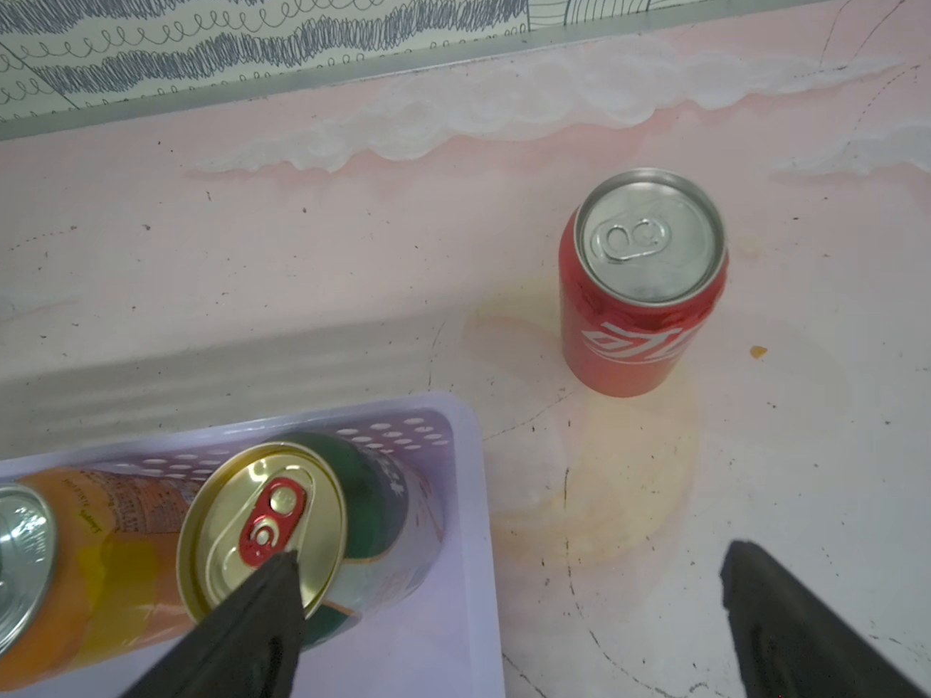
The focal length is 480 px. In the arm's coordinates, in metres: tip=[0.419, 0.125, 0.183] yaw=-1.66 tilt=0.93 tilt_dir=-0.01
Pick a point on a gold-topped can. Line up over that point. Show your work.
Gold-topped can: at (324, 498)
Going straight down, the gripper lands at: (546, 565)
Offset right in the image ~ -0.065 m
Offset up in the image ~ 0.017 m
Image right, in the arm's axes = (cos(yaw), sin(yaw)) = (cos(-1.66), sin(-1.66)) = (-0.089, -0.996)
Image up, in the arm's axes = (-sin(yaw), cos(yaw)) = (0.996, -0.089)
Move = offset right * image right + offset up * image up = -0.065 * (-0.089, -0.996) + 0.017 * (0.996, -0.089) = (0.023, 0.063) m
Target = tip + move = (0.419, 0.125) + (0.023, 0.063) = (0.442, 0.188) m
Length of the move = sqrt(0.023**2 + 0.063**2) = 0.067 m
Lined up already (within 0.02 m)? 0.067 >= 0.02, so no
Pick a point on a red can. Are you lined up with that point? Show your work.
Red can: at (641, 246)
Going straight down, the gripper lands at: (546, 565)
Offset right in the image ~ 0.042 m
Offset up in the image ~ 0.098 m
Image right, in the arm's axes = (cos(yaw), sin(yaw)) = (cos(-1.66), sin(-1.66)) = (-0.089, -0.996)
Image up, in the arm's axes = (-sin(yaw), cos(yaw)) = (0.996, -0.089)
Move = offset right * image right + offset up * image up = 0.042 * (-0.089, -0.996) + 0.098 * (0.996, -0.089) = (0.094, -0.051) m
Target = tip + move = (0.419, 0.125) + (0.094, -0.051) = (0.513, 0.074) m
Length of the move = sqrt(0.094**2 + (-0.051)**2) = 0.107 m
Lined up (within 0.02 m)? 0.107 >= 0.02, so no
